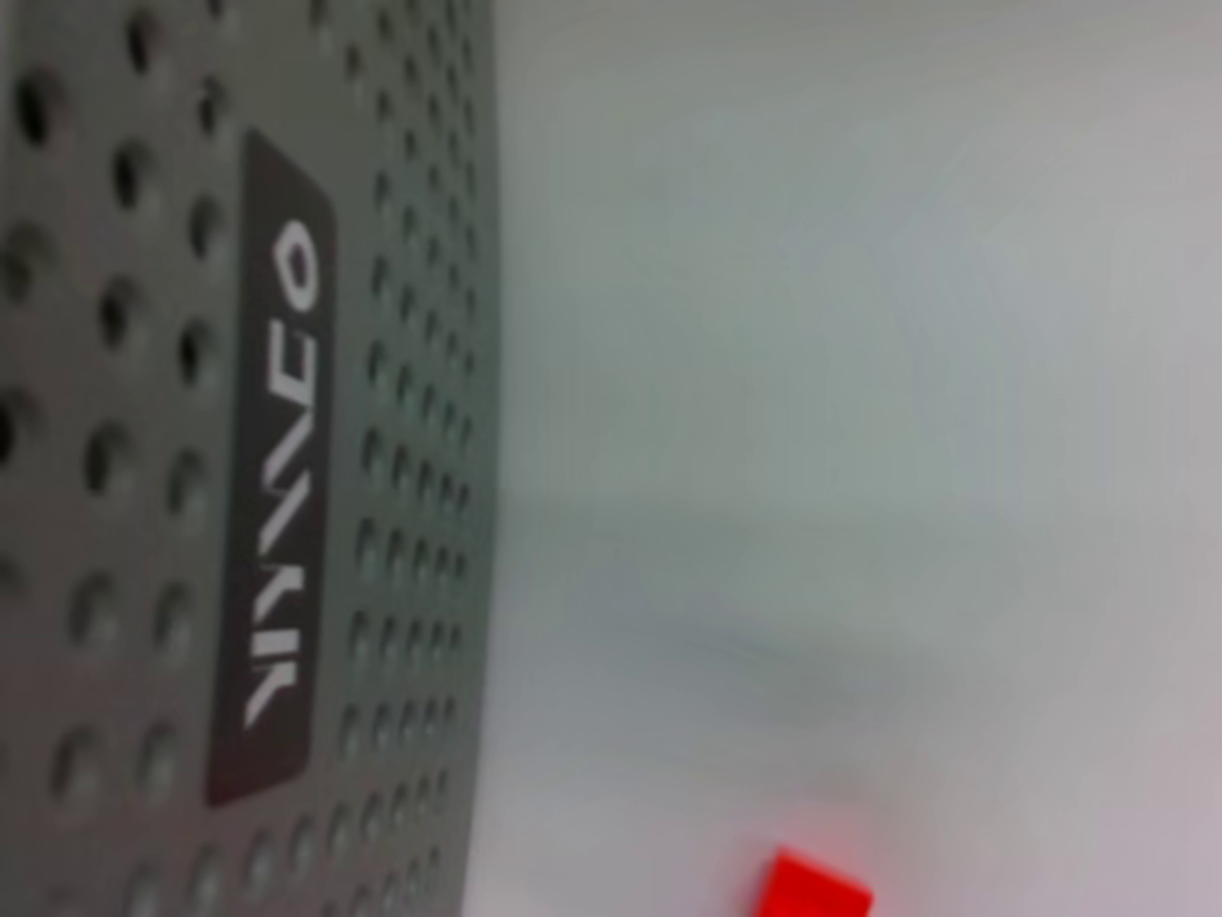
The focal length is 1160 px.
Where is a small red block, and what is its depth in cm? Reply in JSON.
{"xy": [804, 889], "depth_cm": 18.2}
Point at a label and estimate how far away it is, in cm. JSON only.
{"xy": [287, 325], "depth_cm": 10.8}
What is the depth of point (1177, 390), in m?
0.195
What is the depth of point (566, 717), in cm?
19.9
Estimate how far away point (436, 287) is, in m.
0.159
